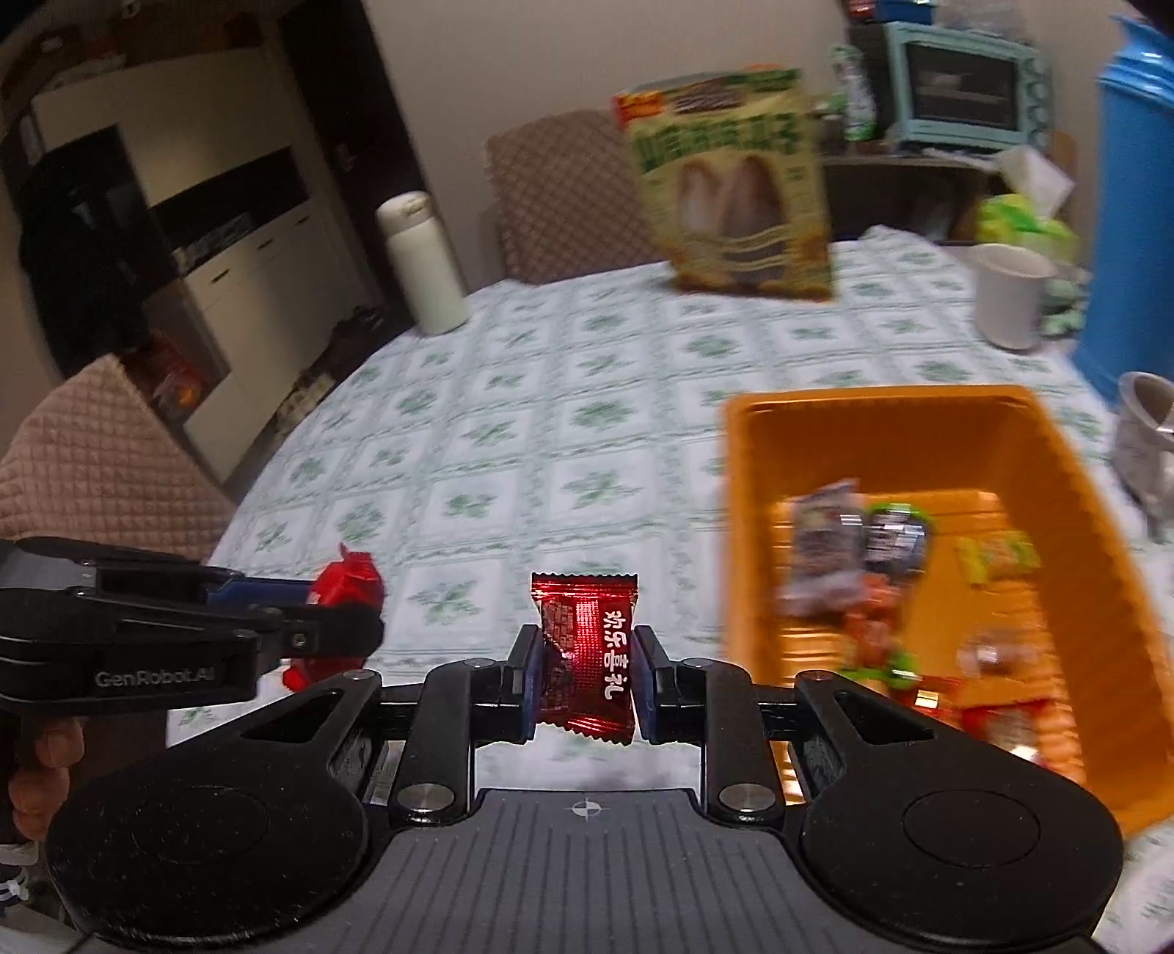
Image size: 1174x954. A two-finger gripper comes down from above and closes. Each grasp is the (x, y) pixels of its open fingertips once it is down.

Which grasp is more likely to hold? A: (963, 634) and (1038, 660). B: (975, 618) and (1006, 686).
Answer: B

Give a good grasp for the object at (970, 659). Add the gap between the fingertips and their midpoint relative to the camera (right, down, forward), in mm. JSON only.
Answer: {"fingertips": [[982, 613], [1010, 688]], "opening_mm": 48, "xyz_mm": [215, 74, 220]}

